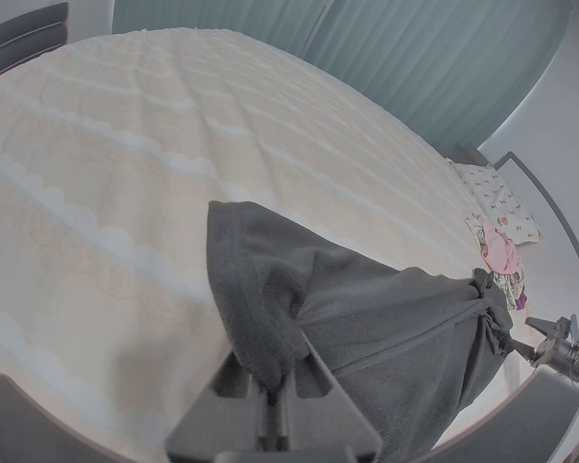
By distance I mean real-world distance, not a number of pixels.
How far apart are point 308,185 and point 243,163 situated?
66 mm

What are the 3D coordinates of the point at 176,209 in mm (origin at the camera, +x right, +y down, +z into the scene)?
(-72, -13, 111)

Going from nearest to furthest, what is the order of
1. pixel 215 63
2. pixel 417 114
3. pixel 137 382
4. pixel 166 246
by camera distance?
1. pixel 137 382
2. pixel 166 246
3. pixel 215 63
4. pixel 417 114

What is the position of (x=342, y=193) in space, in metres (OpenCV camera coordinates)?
(0.058, -0.041, 0.208)

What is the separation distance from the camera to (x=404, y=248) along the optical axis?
0.701 feet

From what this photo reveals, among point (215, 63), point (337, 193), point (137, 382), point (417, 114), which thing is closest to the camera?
point (137, 382)

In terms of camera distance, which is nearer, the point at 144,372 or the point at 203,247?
the point at 144,372

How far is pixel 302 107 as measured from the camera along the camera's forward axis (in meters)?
0.309

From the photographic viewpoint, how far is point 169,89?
0.569 ft

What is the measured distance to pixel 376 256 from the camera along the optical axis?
0.180 meters

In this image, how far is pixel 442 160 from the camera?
3.188ft

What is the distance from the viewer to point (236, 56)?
376mm

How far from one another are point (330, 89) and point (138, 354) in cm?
72.9

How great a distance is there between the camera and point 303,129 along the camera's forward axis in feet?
0.827

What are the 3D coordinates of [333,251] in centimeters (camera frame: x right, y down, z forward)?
(3.5, 1.6, 15.4)

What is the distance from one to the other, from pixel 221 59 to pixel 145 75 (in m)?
0.220

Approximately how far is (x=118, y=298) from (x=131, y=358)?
1.17 inches

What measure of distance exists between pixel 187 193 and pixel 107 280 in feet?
0.244

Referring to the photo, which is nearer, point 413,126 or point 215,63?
point 215,63

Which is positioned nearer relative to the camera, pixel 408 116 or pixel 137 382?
pixel 137 382

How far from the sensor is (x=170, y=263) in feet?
0.312

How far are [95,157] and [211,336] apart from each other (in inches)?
5.90

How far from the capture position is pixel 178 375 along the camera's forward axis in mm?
70
